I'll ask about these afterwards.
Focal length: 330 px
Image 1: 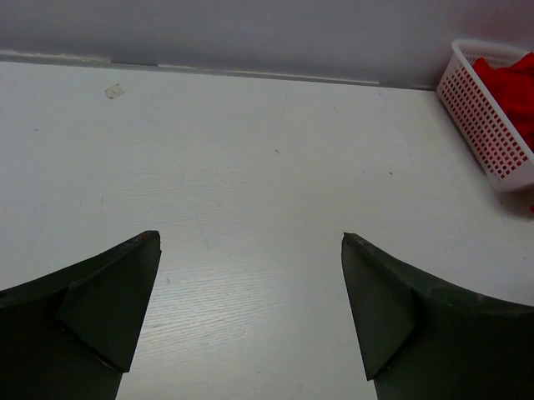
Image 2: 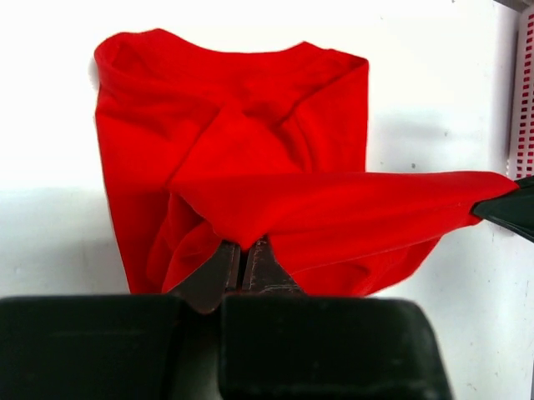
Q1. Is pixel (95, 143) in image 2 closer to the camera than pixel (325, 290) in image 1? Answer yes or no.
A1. yes

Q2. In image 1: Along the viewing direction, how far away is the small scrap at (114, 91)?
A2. 495 mm

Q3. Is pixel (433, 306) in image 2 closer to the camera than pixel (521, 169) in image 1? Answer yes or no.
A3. yes

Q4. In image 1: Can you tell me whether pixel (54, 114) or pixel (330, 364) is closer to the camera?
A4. pixel (330, 364)

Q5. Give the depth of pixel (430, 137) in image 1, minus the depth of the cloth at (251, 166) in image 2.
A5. 386 mm

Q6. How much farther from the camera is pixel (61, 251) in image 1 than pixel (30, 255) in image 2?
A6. 166 mm

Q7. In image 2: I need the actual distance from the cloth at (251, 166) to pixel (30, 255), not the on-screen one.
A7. 160 mm

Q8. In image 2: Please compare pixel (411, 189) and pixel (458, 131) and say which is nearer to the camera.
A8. pixel (411, 189)

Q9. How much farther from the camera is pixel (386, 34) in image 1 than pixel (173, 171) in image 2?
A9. 385 mm

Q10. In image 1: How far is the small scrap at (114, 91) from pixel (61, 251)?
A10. 261 mm

